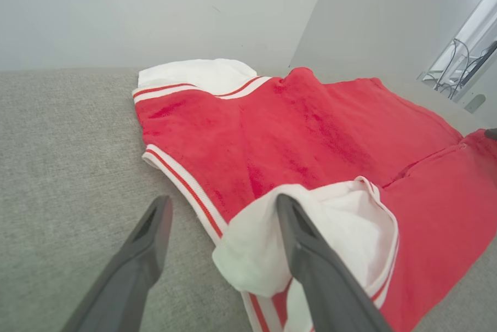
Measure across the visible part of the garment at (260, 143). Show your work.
True size ≈ 33.3 cm
Edge pixels: (138, 82), (480, 253)
Size in pixels = sqrt((480 - 138)^2 + (253 - 82)^2) = 382 px
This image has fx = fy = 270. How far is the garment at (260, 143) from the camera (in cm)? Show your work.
Distance from the camera = focal length * true size / size in pixels = 270 * 33.3 / 382 = 23.5 cm
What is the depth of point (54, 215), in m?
0.145
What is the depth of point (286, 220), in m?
0.088
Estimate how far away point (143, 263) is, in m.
0.076
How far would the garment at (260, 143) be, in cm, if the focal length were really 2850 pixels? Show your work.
Distance from the camera = focal length * true size / size in pixels = 2850 * 33.3 / 382 = 248.4 cm
